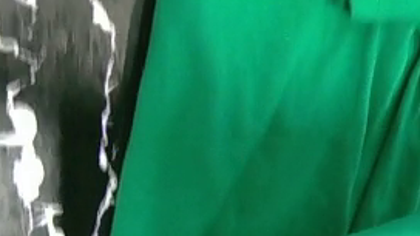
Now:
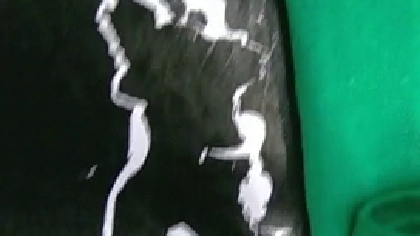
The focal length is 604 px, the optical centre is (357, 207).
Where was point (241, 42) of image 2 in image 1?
[14, 53]
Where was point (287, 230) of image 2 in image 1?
[58, 208]
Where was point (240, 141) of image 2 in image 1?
[13, 130]
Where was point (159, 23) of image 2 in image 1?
out of view
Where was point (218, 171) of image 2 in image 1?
out of view
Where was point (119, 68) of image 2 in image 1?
out of view
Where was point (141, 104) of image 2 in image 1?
out of view
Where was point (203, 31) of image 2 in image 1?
out of view
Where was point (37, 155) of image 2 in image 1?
out of view
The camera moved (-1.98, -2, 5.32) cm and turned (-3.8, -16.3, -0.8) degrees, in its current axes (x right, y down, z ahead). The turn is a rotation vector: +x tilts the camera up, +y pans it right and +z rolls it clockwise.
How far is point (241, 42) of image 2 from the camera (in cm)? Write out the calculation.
Match in image 1: (14, 53)
Lens distortion: too large to triangulate
Depth by eye ≈ 12.8 cm
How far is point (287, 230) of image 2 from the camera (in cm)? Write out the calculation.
Match in image 1: (58, 208)
Lens distortion: small
With the camera's turn undone = (58, 208) rotated by (3.8, 16.3, 0.8) degrees = (250, 167)
Disparity in y = 167 − 230 = -63 px
Pixels from centre = 167 − 207 = -40 px
Depth = (focal length × move down − pixels from centre × move ahead) ÷ disparity = (604 × (-2) − (-40) × 5.32) ÷ (-63) = (-1208 − (-212.8)) ÷ (-63) = -995.2 ÷ (-63) = 15.8 cm
